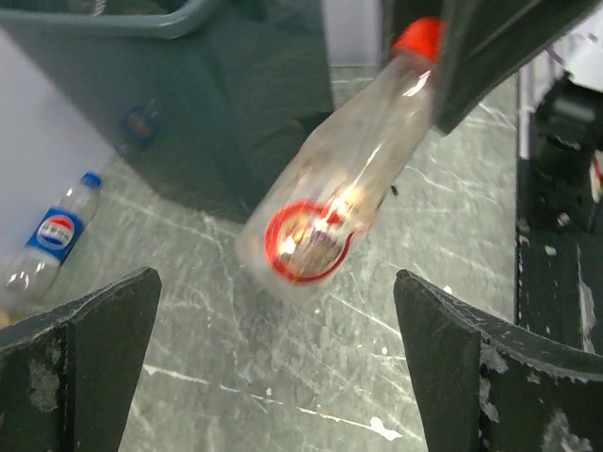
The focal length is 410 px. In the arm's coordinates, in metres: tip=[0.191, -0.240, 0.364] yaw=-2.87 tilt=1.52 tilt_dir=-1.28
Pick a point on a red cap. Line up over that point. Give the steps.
Red cap: pixel (418, 40)
Going straight down, the gripper lands at: (370, 436)
Error right in the image ≈ 0.069 m
Error up in the image ≈ 0.107 m
Image right, in the arm's axes = (cos(yaw), sin(yaw)) = (cos(-2.87), sin(-2.87)) = (-0.963, -0.268)
Image up, in the arm's axes = (-sin(yaw), cos(yaw)) = (0.268, -0.963)
Move = error right × image right + error up × image up = 0.069 × (-0.963, -0.268) + 0.107 × (0.268, -0.963) = (-0.038, -0.122) m
Goal = tip + move = (0.191, -0.240) + (-0.038, -0.122) = (0.153, -0.362) m
Distance to move = √((-0.038)² + (-0.122)²) = 0.128 m
Lined up before moving (within 0.02 m)? 0.128 ≥ 0.02, so no
